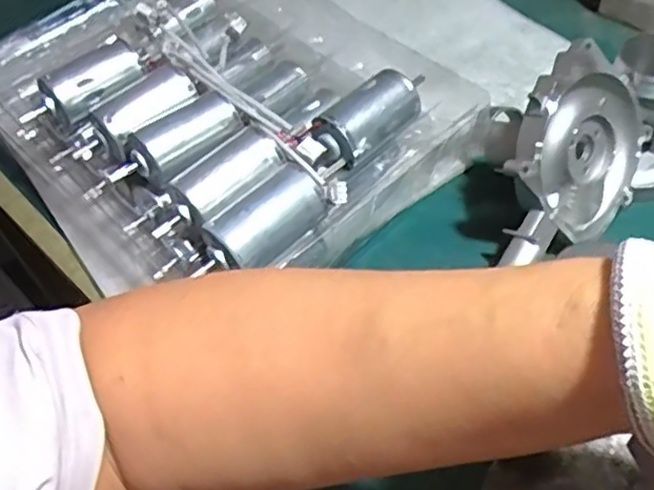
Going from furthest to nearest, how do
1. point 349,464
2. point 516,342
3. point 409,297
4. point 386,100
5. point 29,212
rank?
point 29,212, point 386,100, point 349,464, point 409,297, point 516,342

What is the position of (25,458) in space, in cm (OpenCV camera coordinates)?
(-9.2, 6.5, 19.6)

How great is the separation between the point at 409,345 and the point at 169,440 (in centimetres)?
9.4

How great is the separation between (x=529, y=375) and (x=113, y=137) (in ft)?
1.158

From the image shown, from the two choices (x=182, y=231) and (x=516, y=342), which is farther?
(x=182, y=231)

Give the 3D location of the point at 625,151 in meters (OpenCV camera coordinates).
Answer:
(0.207, -0.065, 0.442)

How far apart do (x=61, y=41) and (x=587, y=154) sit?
420mm

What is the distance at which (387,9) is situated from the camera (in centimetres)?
60.9

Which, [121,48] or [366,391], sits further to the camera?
[121,48]

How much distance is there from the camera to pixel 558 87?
39.0cm

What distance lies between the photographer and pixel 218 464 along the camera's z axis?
21.6 cm

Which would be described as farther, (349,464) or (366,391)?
(349,464)

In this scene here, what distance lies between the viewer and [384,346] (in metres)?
0.183

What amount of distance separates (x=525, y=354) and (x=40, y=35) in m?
0.499

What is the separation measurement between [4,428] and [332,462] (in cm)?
10.2

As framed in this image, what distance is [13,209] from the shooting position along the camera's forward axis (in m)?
0.518

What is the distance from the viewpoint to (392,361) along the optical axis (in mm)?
181

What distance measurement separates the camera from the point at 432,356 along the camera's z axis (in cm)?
17.4

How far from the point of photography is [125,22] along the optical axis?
1.811 feet

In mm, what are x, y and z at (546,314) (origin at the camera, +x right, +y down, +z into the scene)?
(55, 17, 160)

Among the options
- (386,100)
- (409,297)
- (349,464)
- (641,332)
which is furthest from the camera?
(386,100)

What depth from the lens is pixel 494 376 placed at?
0.165m

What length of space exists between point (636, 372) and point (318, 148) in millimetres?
304
